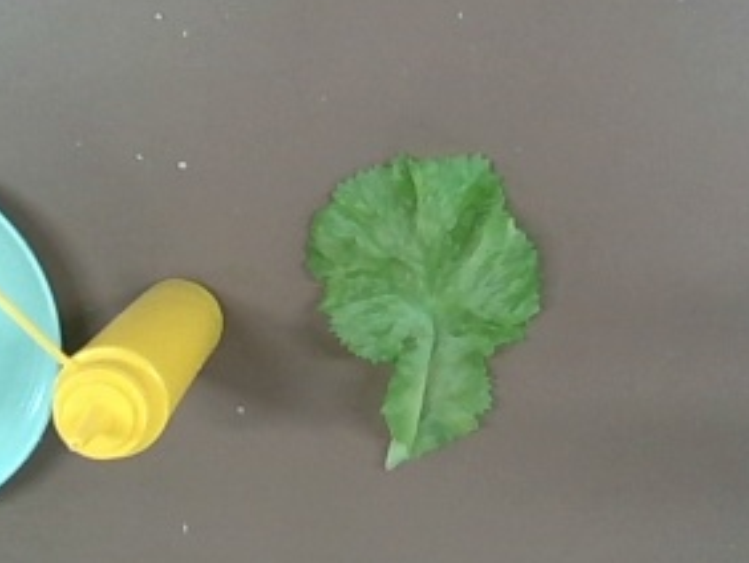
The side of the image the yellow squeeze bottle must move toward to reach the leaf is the right.
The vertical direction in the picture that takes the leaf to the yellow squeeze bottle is down.
